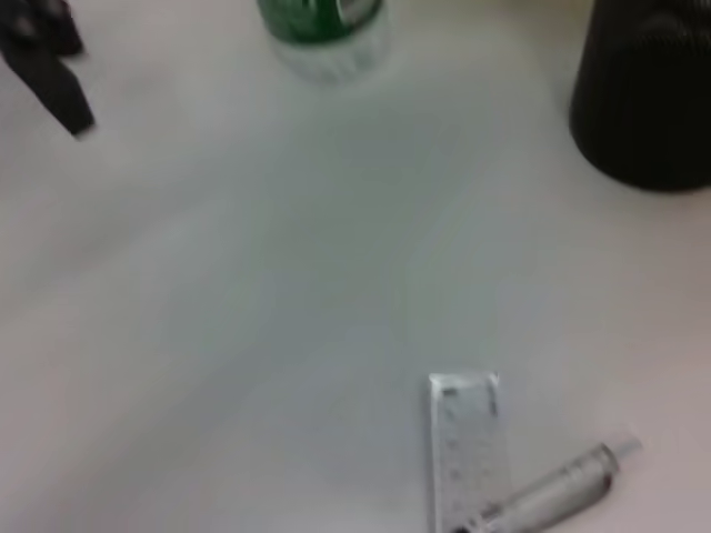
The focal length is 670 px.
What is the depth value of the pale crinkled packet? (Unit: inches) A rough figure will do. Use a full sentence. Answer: There isn't a pale crinkled packet in this view.
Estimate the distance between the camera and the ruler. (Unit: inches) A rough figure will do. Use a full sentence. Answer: Relative to the camera, the ruler sits at a depth of 10 inches.
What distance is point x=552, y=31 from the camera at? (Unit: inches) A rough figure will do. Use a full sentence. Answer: In camera coordinates, point x=552, y=31 has a depth of 13 inches.
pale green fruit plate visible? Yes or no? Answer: No
